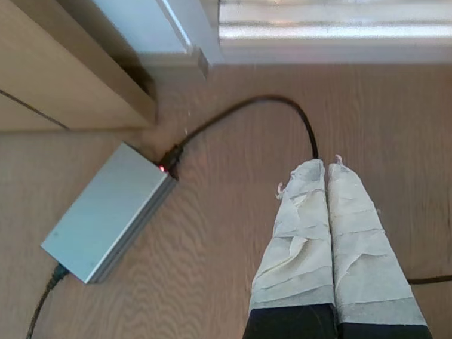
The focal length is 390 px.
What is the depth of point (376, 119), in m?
0.672
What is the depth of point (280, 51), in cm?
66.9
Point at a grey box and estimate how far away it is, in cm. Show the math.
Position in the image: (96, 230)
Edges: (67, 268), (150, 162)
Span in the image = sqrt((150 - 67)**2 + (268 - 162)**2) = 135 px
Physical span ~ 21.2 cm
Depth = focal length * physical span / span in the image = 390 * 21.2 / 135 = 61.2 cm
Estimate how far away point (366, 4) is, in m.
0.631
